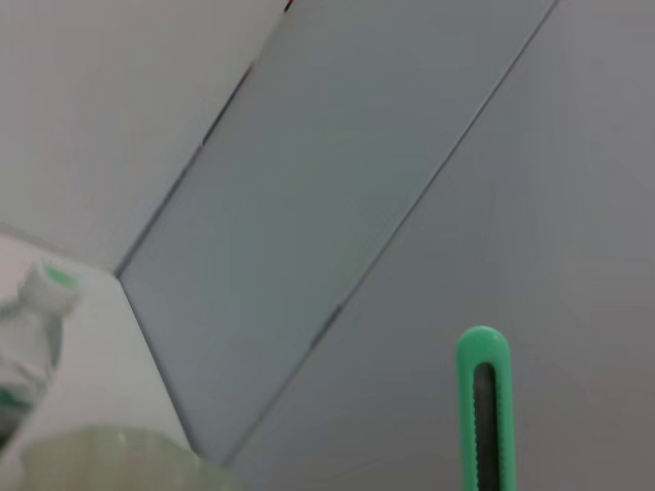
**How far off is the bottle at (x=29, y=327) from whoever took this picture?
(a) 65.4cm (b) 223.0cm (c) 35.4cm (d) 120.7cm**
c

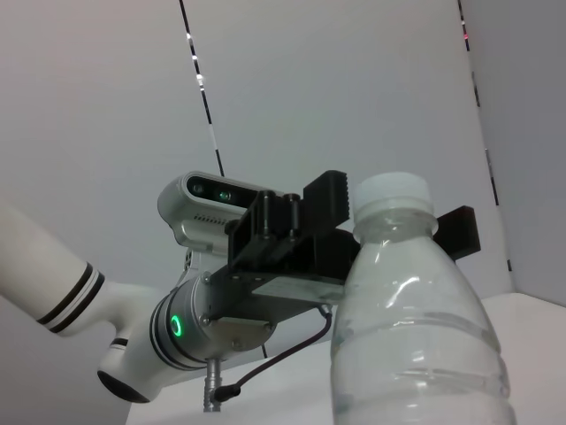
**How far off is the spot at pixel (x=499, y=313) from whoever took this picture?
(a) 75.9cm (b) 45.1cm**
a

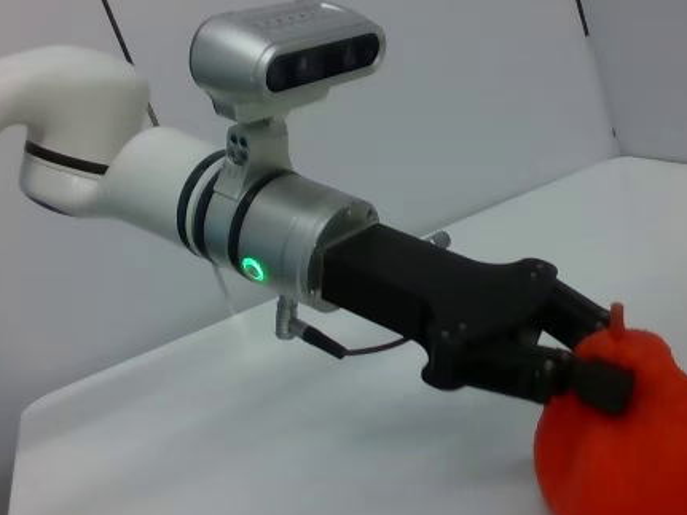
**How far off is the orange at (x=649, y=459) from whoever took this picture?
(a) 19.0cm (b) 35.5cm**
b

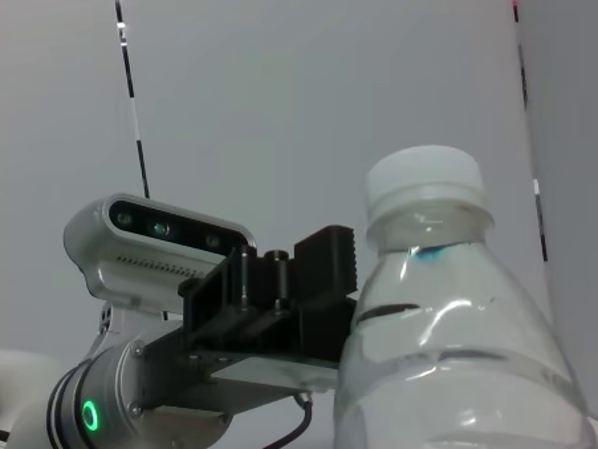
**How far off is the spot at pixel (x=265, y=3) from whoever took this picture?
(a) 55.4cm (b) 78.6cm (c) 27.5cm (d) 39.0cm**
b

